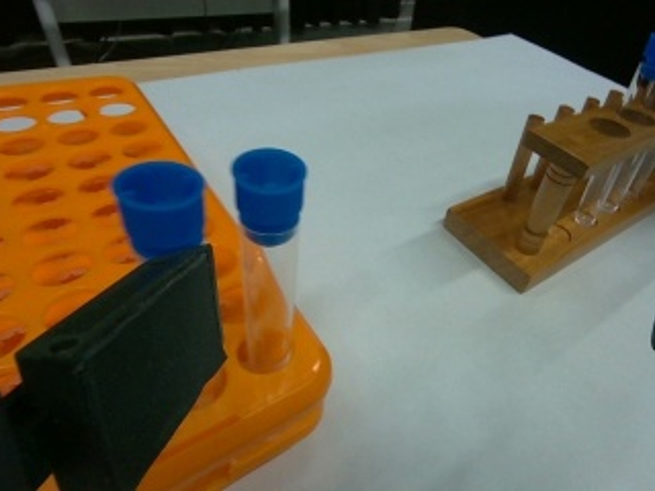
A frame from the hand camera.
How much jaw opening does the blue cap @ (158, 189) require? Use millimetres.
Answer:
14 millimeters
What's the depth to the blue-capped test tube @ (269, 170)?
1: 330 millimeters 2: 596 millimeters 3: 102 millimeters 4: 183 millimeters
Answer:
3
